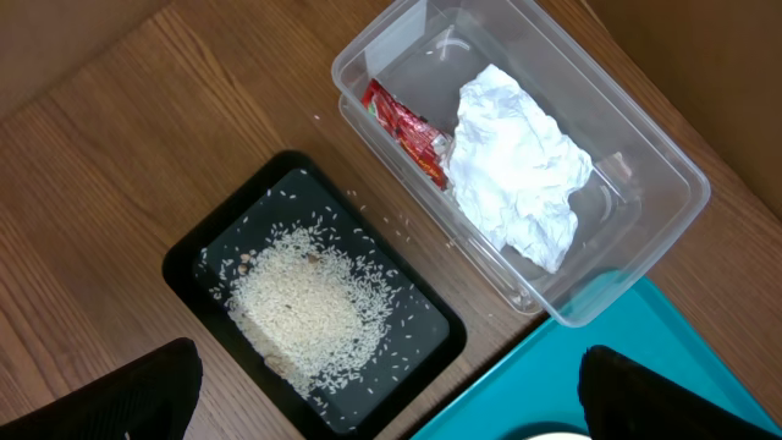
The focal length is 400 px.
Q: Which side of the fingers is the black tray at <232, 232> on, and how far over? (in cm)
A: left 17 centimetres
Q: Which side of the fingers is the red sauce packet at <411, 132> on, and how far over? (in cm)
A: right 2 centimetres
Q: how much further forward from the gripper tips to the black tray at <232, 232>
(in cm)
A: 31 centimetres
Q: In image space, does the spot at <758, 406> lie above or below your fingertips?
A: below
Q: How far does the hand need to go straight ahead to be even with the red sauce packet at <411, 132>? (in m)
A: 0.36 metres
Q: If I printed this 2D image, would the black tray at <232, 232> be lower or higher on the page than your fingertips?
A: higher
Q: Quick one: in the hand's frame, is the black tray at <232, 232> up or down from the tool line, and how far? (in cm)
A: down 13 centimetres
